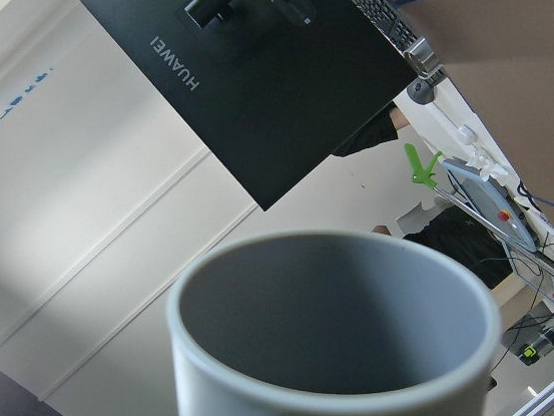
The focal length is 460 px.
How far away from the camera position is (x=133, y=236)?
271.0cm

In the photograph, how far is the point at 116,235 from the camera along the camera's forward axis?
105.78 inches

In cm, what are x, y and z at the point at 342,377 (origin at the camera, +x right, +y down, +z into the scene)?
(2.1, 5.5, 15.1)

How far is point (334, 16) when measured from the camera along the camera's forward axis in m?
0.71

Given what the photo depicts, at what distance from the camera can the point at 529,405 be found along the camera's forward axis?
2.998 feet

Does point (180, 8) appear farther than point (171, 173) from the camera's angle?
No

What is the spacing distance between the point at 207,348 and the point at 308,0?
69.6 centimetres

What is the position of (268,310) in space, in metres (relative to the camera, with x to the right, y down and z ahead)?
(-0.002, 0.031, 0.142)

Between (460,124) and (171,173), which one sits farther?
(171,173)

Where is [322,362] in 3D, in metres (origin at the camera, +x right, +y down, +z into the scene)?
(0.015, 0.050, 0.151)

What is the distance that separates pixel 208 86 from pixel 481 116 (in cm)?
42.6

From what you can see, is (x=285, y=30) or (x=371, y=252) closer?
(x=371, y=252)

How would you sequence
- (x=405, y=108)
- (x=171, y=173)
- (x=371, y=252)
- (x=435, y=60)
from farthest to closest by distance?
(x=171, y=173)
(x=405, y=108)
(x=435, y=60)
(x=371, y=252)

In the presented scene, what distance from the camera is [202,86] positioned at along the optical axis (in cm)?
72.2

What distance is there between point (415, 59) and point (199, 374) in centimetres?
70.8

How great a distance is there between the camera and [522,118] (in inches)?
24.33

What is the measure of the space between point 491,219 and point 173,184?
179.6 centimetres

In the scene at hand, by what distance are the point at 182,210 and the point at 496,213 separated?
183.2 centimetres

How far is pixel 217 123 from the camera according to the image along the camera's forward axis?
0.72 meters

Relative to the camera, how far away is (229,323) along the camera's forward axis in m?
0.13

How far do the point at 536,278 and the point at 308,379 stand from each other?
60.27 inches

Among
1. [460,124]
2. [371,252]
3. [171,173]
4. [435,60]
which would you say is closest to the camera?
[371,252]

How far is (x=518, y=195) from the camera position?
111.2 centimetres
